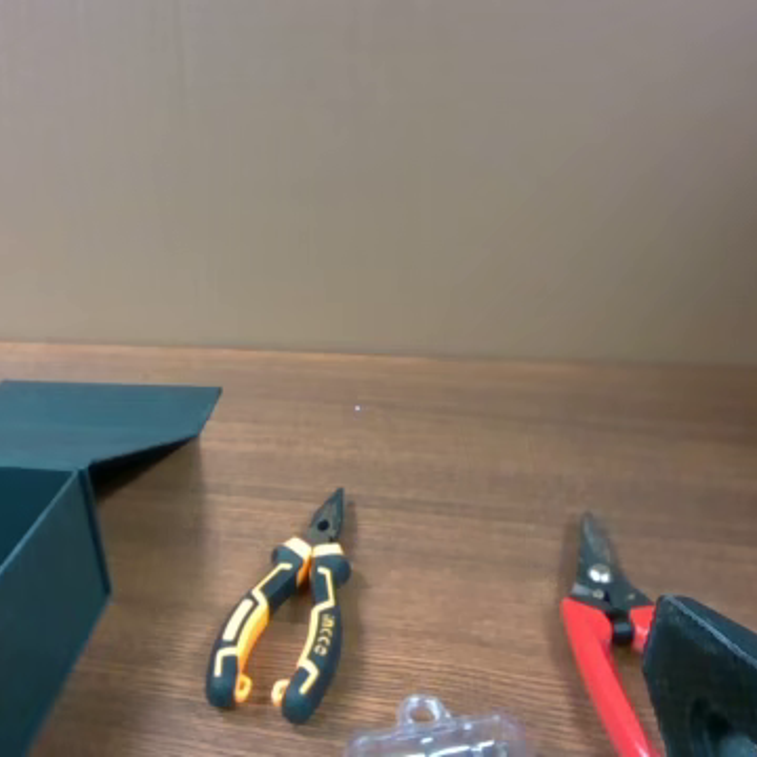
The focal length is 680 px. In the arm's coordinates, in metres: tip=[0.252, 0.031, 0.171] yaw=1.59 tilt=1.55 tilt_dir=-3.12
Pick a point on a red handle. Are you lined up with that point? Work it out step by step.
Red handle: pixel (587, 623)
Going straight down, the gripper lands: below the picture
Gap right in the picture: about 0.122 m
Gap up in the picture: about 0.167 m
Picture right, in the arm's axes = (cos(yaw), sin(yaw)) = (cos(1.59), sin(1.59)) = (-0.019, 1.000)
Picture up, in the arm's axes = (-sin(yaw), cos(yaw)) = (-1.000, -0.019)
Move = gap right * picture right + gap up * picture up = 0.122 * (-0.019, 1.000) + 0.167 * (-1.000, -0.019) = (-0.169, 0.119) m
Target = tip + move = (0.252, 0.031) + (-0.169, 0.119) = (0.083, 0.150) m
Length of the move = sqrt((-0.169)^2 + 0.119^2) = 0.207 m
Lined up (within 0.02 m)? 0.207 >= 0.02, so no
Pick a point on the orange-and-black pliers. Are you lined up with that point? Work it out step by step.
Orange-and-black pliers: pixel (308, 558)
Going straight down, the gripper lands: below the picture
Gap right in the picture: about -0.010 m
Gap up in the picture: about 0.213 m
Picture right, in the arm's axes = (cos(yaw), sin(yaw)) = (cos(1.59), sin(1.59)) = (-0.019, 1.000)
Picture up, in the arm's axes = (-sin(yaw), cos(yaw)) = (-1.000, -0.019)
Move = gap right * picture right + gap up * picture up = -0.010 * (-0.019, 1.000) + 0.213 * (-1.000, -0.019) = (-0.213, -0.014) m
Target = tip + move = (0.252, 0.031) + (-0.213, -0.014) = (0.039, 0.017) m
Length of the move = sqrt((-0.213)^2 + (-0.014)^2) = 0.213 m
Lined up (within 0.02 m)? 0.213 >= 0.02, so no
